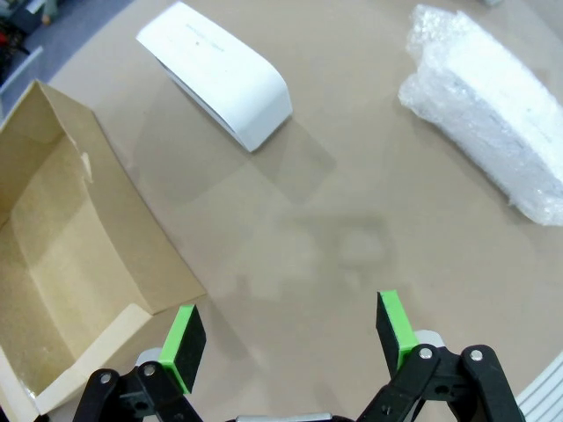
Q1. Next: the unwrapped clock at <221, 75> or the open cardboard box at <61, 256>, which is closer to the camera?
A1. the unwrapped clock

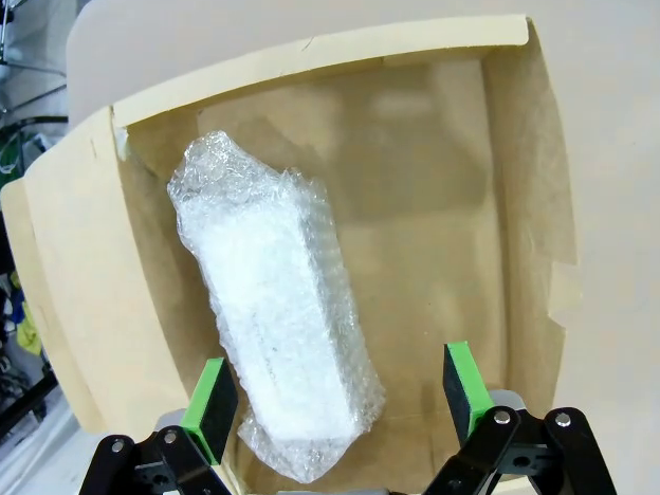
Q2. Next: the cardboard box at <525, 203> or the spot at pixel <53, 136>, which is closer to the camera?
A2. the cardboard box at <525, 203>

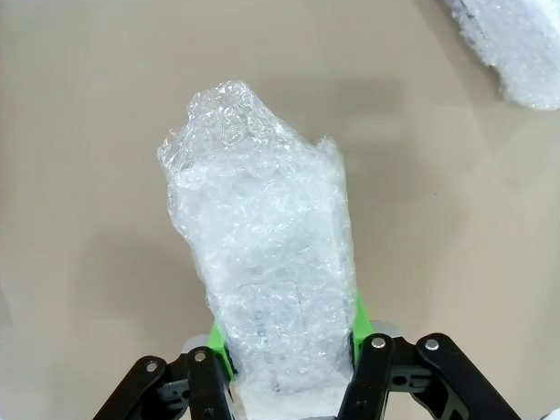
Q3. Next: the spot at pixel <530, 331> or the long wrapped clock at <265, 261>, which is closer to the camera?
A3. the long wrapped clock at <265, 261>

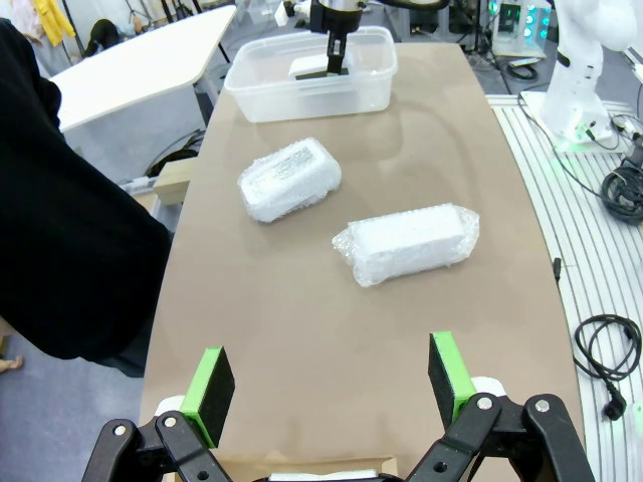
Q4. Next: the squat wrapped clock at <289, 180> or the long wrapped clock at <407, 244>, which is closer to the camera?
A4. the long wrapped clock

